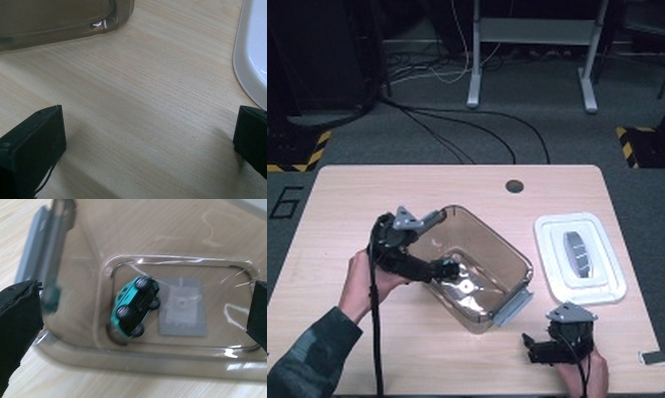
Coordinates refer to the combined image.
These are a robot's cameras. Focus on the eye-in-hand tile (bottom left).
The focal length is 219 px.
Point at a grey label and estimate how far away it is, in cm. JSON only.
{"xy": [182, 307], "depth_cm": 25.7}
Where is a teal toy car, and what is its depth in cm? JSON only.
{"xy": [136, 305], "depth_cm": 23.0}
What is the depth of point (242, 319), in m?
0.25
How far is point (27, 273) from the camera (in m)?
0.15
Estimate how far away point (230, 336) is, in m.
0.24
